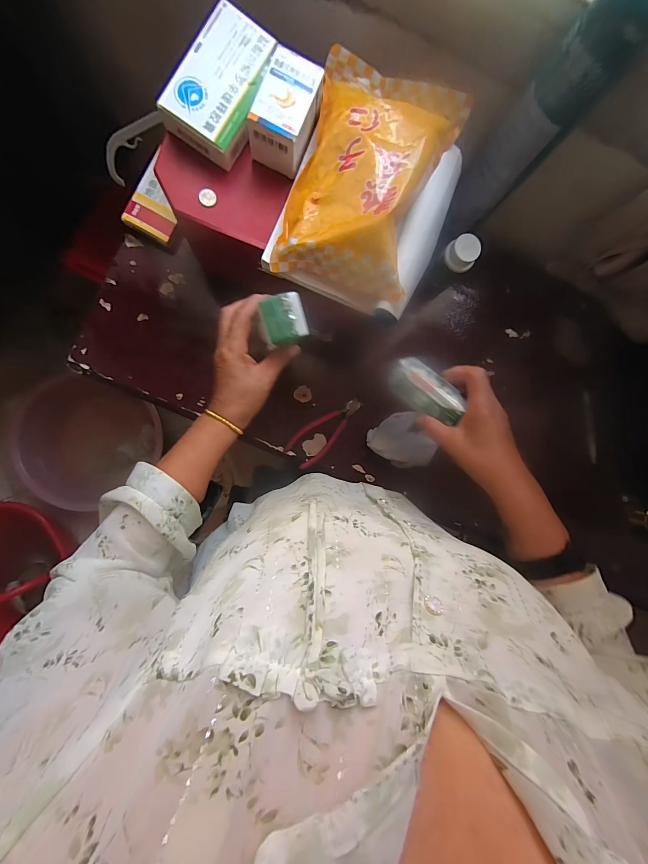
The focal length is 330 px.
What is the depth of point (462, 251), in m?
0.448
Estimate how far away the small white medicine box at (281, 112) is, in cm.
34.5
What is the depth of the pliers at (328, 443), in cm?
50.4
